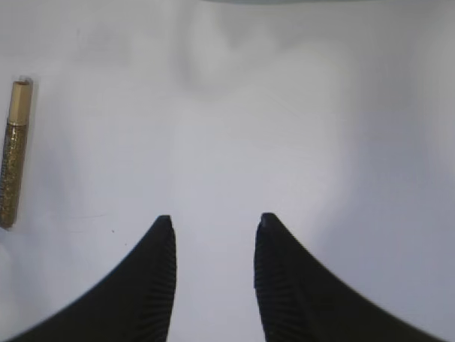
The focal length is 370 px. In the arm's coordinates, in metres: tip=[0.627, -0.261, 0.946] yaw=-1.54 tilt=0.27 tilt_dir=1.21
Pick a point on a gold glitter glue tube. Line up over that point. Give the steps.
Gold glitter glue tube: pixel (18, 118)
Spot straight below the gripper: (261, 119)
Gap right in the picture ≈ -0.188 m
Gap up in the picture ≈ -0.009 m
Picture right, in the arm's axes = (cos(yaw), sin(yaw)) = (cos(-1.54), sin(-1.54)) = (0.031, -1.000)
Picture up, in the arm's axes = (-sin(yaw), cos(yaw)) = (1.000, 0.031)
Move = gap right · picture right + gap up · picture up = -0.188 · (0.031, -1.000) + (-0.009) · (1.000, 0.031) = (-0.015, 0.188) m
Target = tip + move = (0.627, -0.261) + (-0.015, 0.188) = (0.612, -0.073) m
Distance to move = √((-0.015)² + 0.188²) = 0.189 m
Lined up to begin with (within 0.02 m)? 0.189 ≥ 0.02, so no
